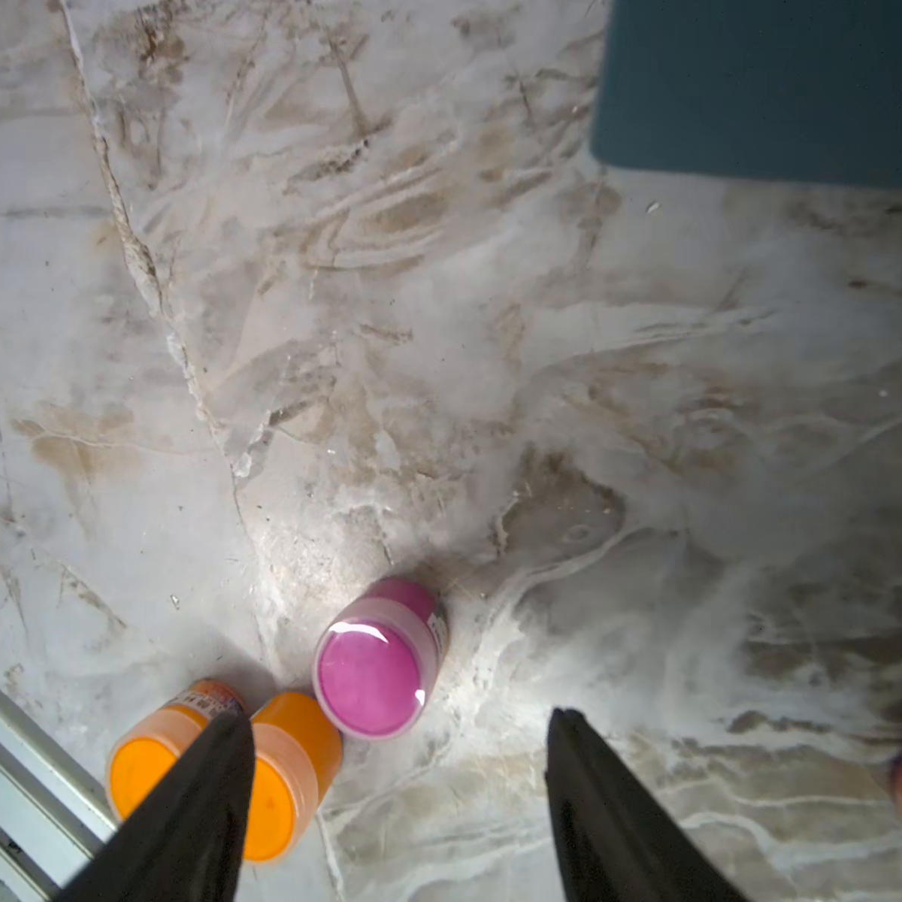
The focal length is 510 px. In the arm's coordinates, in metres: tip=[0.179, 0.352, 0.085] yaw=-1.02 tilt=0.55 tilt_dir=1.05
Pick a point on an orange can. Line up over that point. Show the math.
Orange can: at (298, 740)
Going straight down, the gripper lands at: (464, 619)
Gap right in the picture ≈ -0.047 m
Gap up in the picture ≈ -0.033 m
Picture right, in the arm's axes = (cos(yaw), sin(yaw)) = (cos(-1.02), sin(-1.02)) = (0.523, -0.852)
Picture up, in the arm's axes = (-sin(yaw), cos(yaw)) = (0.852, 0.523)
Move = gap right × picture right + gap up × picture up = -0.047 × (0.523, -0.852) + (-0.033) × (0.852, 0.523) = (-0.053, 0.023) m
New position = tip + move = (0.179, 0.352) + (-0.053, 0.023) = (0.126, 0.375) m
Distance to move = √((-0.053)² + 0.023²) = 0.058 m
Lined up before moving (within 0.02 m)? 0.058 ≥ 0.02, so no
